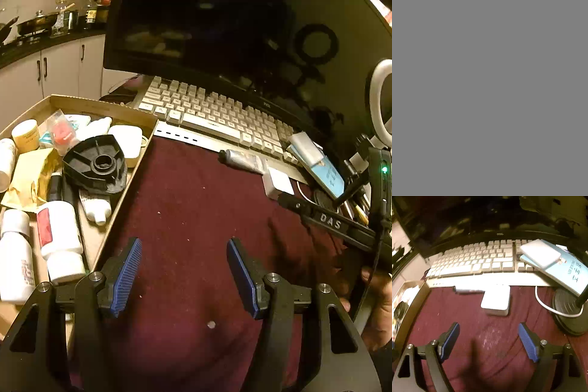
The white keyboard at (215,117) lies at a distance from the black plastic disc at (97,167) of about 9.5 in.
In camera coordinates, the white keyboard at (215,117) has a depth of 12.4 in.
Seen from the camera, the black plastic disc at (97,167) lies at a depth of 5.6 in.
Taking depth into account, the maroon cloth at (192,211) and the surface at (207,297) are 3.8 in apart.
Between the surface at (249,329) and the surface at (112,240), the distance is 6.5 in.
Of the surface at (191,60) and the surface at (249,329), the one nearer the lens is the surface at (249,329).
